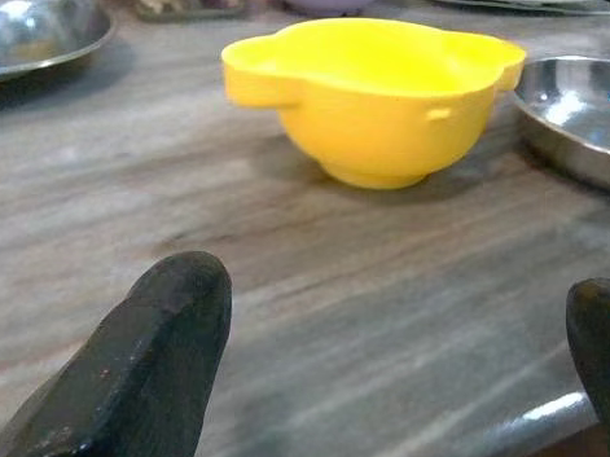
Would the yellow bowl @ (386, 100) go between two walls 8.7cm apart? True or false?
false
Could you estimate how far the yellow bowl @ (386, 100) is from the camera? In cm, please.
20.1
